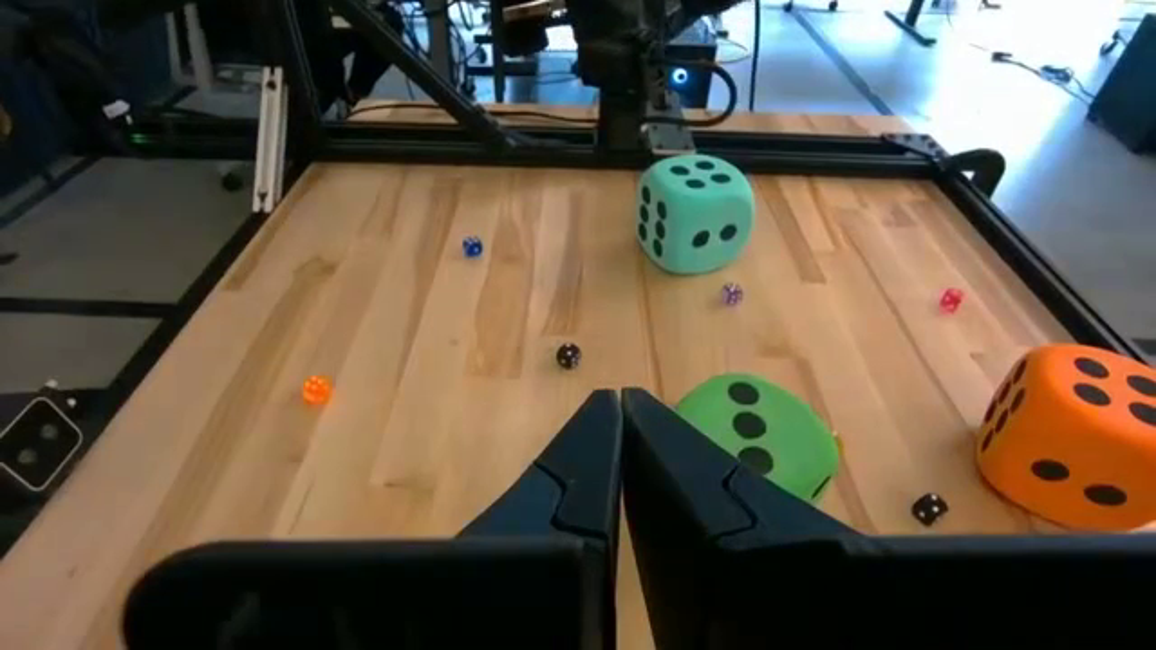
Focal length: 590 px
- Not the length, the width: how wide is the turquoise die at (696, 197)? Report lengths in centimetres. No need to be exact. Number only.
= 10
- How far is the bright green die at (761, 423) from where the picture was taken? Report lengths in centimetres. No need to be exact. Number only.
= 31
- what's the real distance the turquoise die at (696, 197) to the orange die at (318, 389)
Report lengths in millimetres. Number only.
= 323
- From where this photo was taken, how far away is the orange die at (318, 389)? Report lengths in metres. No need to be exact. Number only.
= 0.41
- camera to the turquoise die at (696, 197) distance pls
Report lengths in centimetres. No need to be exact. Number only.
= 48
